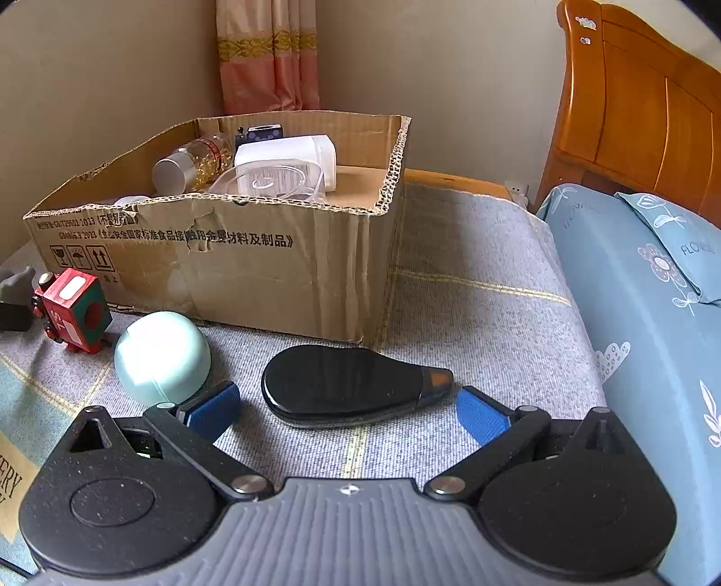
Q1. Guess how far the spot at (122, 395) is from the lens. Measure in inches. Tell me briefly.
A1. Roughly 5.7 inches.

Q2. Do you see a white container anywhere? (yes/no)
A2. Yes.

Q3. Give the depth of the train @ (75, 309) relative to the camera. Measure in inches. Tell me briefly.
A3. It's roughly 5.1 inches from the lens.

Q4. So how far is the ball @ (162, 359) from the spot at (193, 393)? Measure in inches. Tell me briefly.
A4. I get 0.9 inches.

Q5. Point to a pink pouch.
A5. I don't see the pink pouch anywhere in the frame.

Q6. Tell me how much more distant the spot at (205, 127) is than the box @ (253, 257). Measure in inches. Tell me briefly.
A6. Close to 7.3 inches.

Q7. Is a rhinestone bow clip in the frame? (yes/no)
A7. No.

